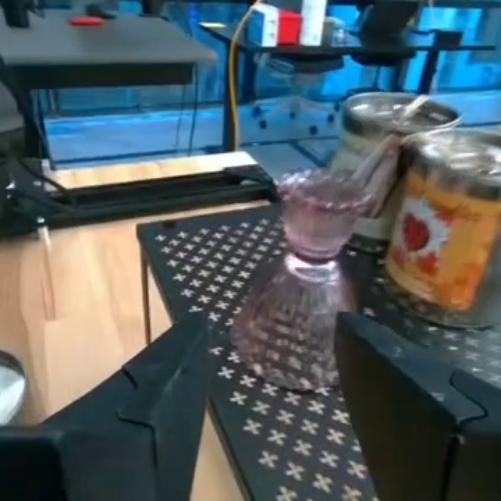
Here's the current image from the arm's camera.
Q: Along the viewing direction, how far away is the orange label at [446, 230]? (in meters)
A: The depth is 0.228 m.
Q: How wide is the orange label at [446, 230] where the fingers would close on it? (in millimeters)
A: 52 mm
